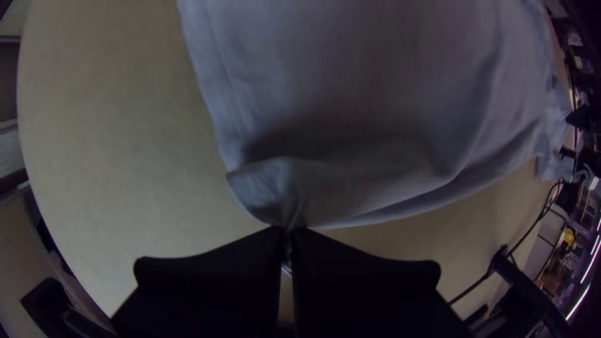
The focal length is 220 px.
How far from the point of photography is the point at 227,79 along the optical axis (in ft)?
0.375

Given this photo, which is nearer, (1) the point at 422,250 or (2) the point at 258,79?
(2) the point at 258,79

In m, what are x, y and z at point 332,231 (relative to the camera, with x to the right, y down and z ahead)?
(0.033, 0.044, 0.152)

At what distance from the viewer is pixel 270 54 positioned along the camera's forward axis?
111 mm

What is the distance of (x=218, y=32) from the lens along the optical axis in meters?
0.104

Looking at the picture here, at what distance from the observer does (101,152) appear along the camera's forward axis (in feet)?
0.409

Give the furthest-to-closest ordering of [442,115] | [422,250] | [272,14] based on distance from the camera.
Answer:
[422,250]
[442,115]
[272,14]

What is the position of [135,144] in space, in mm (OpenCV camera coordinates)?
(-108, -20, 126)

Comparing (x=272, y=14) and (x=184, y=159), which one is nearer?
(x=272, y=14)

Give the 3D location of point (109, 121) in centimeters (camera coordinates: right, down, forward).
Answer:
(-13.4, -3.8, 12.0)

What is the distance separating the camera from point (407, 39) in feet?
0.359

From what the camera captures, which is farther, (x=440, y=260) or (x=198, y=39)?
(x=440, y=260)

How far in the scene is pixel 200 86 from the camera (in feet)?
0.392

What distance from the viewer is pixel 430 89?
0.397ft

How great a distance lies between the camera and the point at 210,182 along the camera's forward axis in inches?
5.34

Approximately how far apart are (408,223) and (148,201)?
8.09 inches

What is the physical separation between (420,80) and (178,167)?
17.6 centimetres

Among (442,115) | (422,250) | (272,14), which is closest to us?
(272,14)

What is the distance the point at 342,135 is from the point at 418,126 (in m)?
0.059

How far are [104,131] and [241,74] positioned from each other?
0.388ft

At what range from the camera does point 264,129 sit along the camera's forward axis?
0.408 feet

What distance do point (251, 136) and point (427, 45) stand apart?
0.459ft

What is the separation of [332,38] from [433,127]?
95 millimetres
